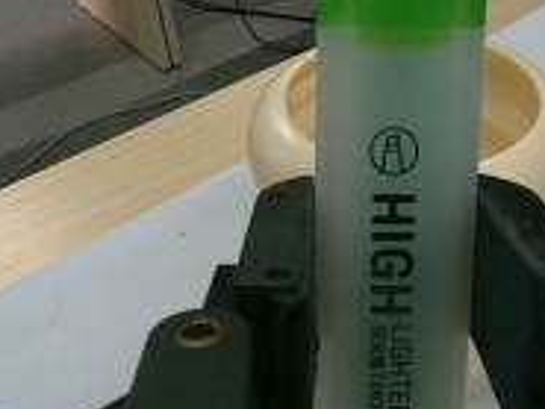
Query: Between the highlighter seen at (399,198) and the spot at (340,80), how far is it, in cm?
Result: 1.8
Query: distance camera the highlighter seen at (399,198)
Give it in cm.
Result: 8.9
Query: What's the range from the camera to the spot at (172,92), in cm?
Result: 174.3
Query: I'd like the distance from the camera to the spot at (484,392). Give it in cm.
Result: 23.4
